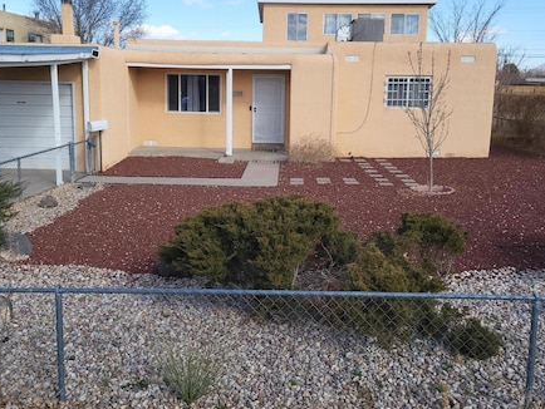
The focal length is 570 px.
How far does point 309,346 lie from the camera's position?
440 cm

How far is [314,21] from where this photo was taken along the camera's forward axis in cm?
2240

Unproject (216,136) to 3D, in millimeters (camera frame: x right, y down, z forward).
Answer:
(-1621, -1987, 16463)

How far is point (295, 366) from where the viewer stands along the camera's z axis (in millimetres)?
4102

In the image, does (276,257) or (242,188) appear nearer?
(276,257)

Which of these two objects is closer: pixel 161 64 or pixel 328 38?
pixel 161 64

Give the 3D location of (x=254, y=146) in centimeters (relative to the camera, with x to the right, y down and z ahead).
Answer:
(-53, -170, 1656)

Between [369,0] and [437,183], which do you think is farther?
[369,0]

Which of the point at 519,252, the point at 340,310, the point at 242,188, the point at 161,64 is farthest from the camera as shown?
the point at 161,64

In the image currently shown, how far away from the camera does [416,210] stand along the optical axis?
9416 mm

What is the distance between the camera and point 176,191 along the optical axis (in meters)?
10.7

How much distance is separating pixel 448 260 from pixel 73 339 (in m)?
3.72

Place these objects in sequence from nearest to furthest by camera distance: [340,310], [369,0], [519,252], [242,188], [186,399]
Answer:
[186,399] < [340,310] < [519,252] < [242,188] < [369,0]

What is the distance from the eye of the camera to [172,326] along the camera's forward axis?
4.75m

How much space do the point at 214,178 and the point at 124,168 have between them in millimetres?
2487

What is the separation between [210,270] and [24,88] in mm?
9675

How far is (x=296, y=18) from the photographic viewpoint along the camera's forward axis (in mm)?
22445

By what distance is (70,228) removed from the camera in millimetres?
8009

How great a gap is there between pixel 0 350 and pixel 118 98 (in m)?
10.5

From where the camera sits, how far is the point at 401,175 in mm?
12950

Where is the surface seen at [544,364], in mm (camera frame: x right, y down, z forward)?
(1952, 1146, 4220)

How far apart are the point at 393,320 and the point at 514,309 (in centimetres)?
162

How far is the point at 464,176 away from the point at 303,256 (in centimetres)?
906
